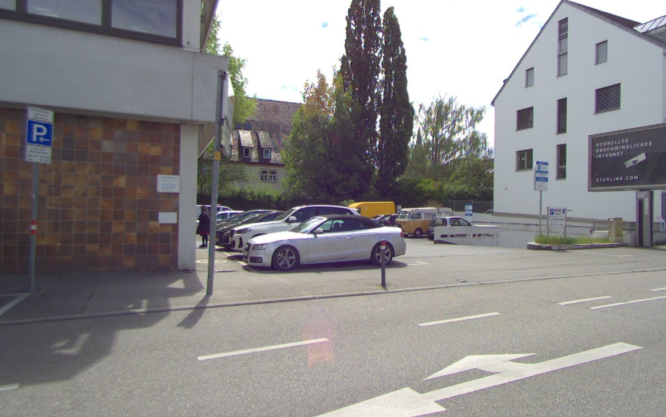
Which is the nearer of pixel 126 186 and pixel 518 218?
pixel 126 186

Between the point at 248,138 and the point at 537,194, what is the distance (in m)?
42.9

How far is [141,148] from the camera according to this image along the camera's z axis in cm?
968

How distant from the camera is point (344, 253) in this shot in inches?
435

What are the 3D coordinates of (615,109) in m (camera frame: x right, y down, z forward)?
(18.09, -6.11, 26.61)

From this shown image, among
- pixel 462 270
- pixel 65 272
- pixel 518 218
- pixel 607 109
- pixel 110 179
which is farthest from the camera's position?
pixel 518 218

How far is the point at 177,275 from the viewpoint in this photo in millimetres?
9195

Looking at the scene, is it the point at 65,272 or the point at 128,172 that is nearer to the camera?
the point at 65,272

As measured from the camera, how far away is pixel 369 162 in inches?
1942

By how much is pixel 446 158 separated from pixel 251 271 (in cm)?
6828

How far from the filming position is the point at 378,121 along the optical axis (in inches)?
2029

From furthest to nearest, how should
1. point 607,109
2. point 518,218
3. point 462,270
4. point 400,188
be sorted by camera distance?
point 400,188, point 518,218, point 607,109, point 462,270

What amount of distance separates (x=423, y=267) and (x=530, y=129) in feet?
87.2

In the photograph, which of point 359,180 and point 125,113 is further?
point 359,180

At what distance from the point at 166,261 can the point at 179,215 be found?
3.57 feet

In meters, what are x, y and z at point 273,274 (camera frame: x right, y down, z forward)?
(-1.38, 1.45, 9.64)

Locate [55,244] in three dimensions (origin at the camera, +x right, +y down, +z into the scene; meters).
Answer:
(-6.00, 0.75, 9.04)

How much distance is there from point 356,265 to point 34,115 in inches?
298

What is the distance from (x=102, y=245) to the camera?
9386 mm

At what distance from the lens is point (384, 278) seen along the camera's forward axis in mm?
8928

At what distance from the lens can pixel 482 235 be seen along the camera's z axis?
26.0m

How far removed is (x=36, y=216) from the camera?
29.2ft

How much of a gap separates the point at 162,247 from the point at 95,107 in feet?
10.7
